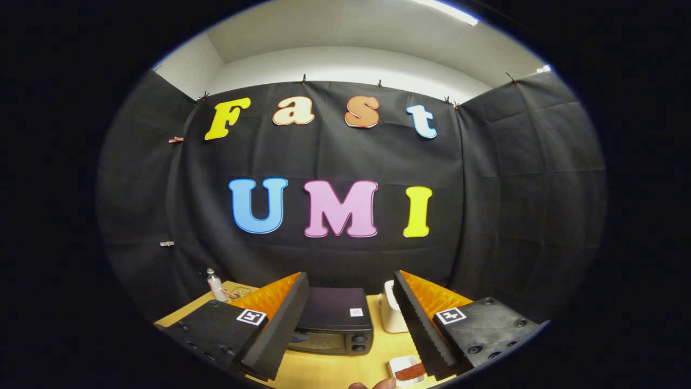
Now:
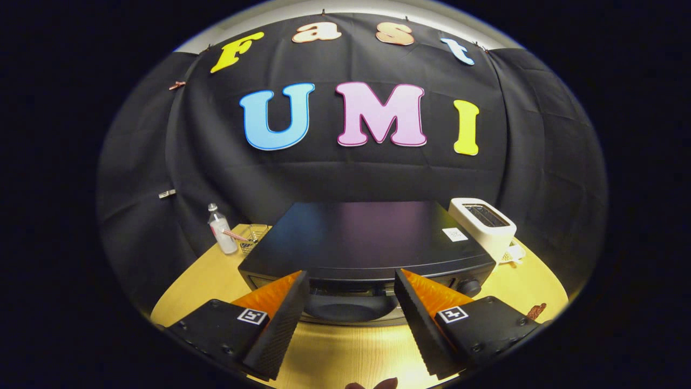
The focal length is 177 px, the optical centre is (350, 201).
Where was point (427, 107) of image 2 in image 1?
[380, 199]
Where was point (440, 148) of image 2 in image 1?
[390, 235]
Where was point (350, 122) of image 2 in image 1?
[314, 217]
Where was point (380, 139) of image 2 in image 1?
[337, 232]
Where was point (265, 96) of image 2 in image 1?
[249, 184]
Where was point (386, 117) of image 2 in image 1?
[343, 213]
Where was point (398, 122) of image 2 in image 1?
[353, 217]
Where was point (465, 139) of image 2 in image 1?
[415, 224]
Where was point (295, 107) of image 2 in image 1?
[271, 200]
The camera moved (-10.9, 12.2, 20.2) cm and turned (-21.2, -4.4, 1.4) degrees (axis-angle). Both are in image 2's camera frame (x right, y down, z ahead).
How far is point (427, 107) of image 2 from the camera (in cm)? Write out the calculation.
Same point in image 1: (380, 199)
Lens distortion: too large to triangulate
Depth ≈ 57.4 cm
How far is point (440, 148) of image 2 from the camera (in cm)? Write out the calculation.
Same point in image 1: (390, 235)
Lens distortion: too large to triangulate
Depth ≈ 64.1 cm
